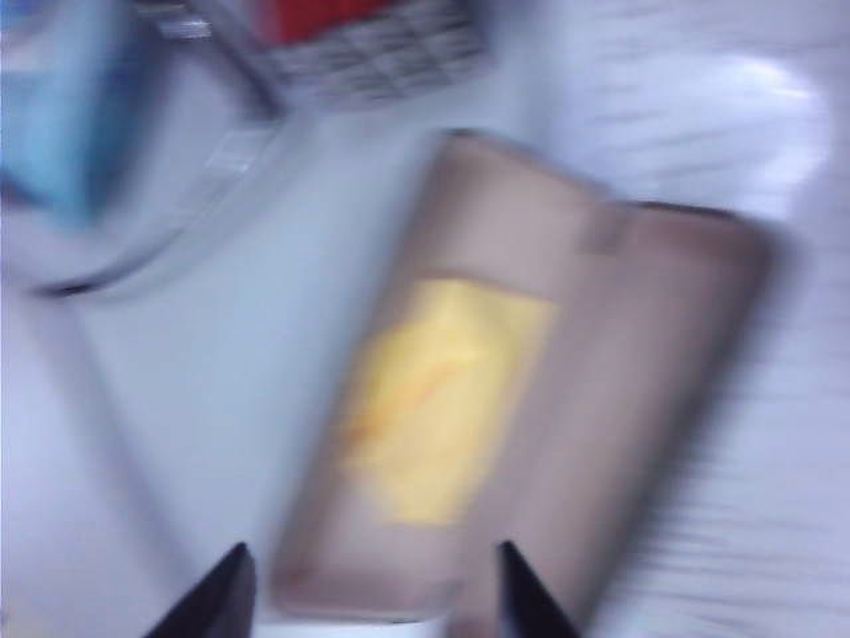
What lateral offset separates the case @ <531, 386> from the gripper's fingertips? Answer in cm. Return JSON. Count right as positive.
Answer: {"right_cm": 4.1}
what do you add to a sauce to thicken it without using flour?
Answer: a cornstarch slurry
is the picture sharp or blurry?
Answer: it's quite blurry all over, as if the camera was moving.
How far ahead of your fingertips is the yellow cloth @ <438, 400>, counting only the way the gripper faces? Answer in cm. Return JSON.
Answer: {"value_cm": 10.4}
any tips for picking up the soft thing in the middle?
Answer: pinch a raised fold gently and lift
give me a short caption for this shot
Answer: open case with yellow cloth inside
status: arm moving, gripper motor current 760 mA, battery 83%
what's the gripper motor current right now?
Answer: the gripper motor current is 760 mA.
